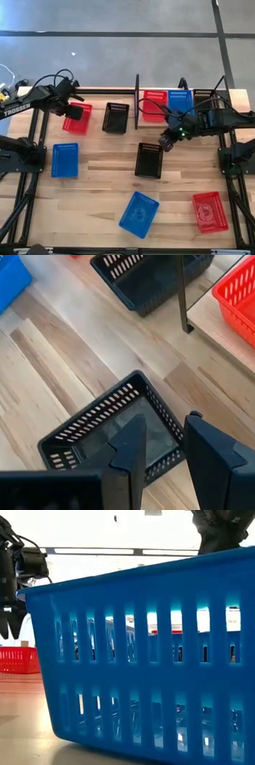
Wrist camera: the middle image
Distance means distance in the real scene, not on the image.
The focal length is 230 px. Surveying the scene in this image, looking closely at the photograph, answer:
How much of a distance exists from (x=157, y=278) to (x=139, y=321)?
2.92 inches

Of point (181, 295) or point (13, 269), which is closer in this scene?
point (181, 295)

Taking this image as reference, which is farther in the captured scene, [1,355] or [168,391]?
[1,355]

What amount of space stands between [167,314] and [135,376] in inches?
4.74

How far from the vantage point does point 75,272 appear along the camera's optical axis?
15.75 inches

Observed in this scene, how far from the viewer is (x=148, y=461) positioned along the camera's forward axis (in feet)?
0.963

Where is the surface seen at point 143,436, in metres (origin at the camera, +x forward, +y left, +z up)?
(0.081, -0.006, -0.019)

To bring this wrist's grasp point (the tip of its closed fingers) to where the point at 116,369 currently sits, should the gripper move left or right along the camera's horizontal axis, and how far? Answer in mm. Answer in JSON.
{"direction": "left", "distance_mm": 34}

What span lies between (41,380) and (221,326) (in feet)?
0.892

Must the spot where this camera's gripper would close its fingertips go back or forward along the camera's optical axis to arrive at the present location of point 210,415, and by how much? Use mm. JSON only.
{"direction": "forward", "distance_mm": 180}

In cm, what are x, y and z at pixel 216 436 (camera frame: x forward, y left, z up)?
(7.8, -3.1, -1.9)

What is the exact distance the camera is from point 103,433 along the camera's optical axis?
0.318 metres

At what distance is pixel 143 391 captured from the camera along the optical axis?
1.002 ft

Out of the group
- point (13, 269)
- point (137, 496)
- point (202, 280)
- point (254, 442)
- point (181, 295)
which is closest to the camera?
point (137, 496)

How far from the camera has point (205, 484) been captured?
7.6 centimetres

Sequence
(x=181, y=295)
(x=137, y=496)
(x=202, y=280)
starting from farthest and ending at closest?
(x=202, y=280) > (x=181, y=295) > (x=137, y=496)

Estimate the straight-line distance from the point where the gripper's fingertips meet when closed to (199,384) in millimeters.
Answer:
208

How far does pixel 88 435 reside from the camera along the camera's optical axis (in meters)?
0.323

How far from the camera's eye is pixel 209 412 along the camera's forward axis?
0.289m

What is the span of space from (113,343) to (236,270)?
189mm

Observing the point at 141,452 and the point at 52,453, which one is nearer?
the point at 141,452

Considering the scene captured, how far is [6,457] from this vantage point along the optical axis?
13.85 inches

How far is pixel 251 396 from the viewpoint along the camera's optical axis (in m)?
0.280

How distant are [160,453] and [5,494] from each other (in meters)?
0.273

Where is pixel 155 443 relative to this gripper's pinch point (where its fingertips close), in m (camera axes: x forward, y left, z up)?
(0.188, -0.018, -0.061)

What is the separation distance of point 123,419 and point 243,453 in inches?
10.01

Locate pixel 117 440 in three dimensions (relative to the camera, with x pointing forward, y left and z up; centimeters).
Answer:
(7.6, 0.3, -1.9)
